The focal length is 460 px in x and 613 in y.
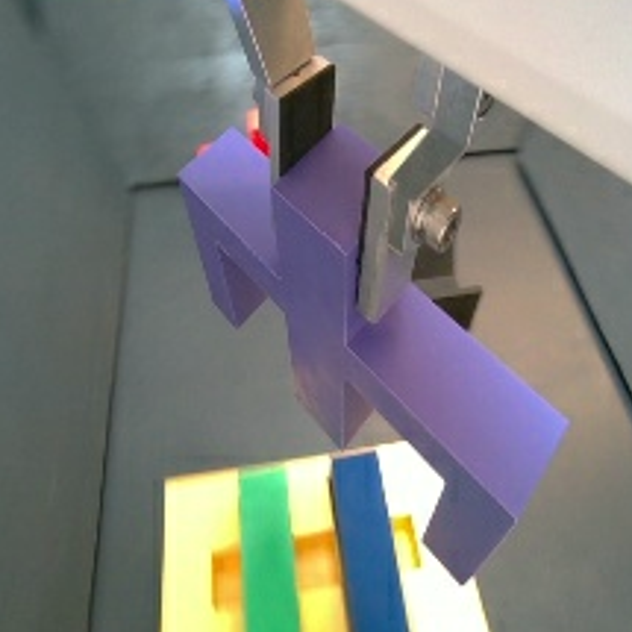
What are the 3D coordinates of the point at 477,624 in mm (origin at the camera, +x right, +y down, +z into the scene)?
(117, 167, 324)

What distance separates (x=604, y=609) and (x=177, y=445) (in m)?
0.394

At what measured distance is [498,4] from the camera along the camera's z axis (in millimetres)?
63

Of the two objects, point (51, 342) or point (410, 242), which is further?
point (51, 342)

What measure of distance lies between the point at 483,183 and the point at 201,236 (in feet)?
1.700

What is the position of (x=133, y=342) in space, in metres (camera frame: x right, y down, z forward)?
(-0.201, 0.022, 0.503)

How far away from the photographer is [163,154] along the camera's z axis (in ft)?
2.034

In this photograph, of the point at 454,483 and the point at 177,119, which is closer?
the point at 454,483

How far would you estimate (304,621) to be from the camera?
32.1cm

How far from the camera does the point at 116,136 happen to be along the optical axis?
61.2cm

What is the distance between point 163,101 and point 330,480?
0.452 metres

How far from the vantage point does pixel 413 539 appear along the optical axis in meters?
0.364

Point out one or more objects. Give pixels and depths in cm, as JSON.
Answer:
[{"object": "green bar", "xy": [283, 595], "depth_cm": 30.2}, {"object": "yellow board", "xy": [201, 624], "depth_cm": 31.8}]

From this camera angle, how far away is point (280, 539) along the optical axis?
1.055 ft

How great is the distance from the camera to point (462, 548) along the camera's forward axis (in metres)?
0.171

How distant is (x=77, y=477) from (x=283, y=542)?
20.4 centimetres

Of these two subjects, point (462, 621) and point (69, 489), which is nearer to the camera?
point (462, 621)

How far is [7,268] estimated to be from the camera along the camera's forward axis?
42.5 cm
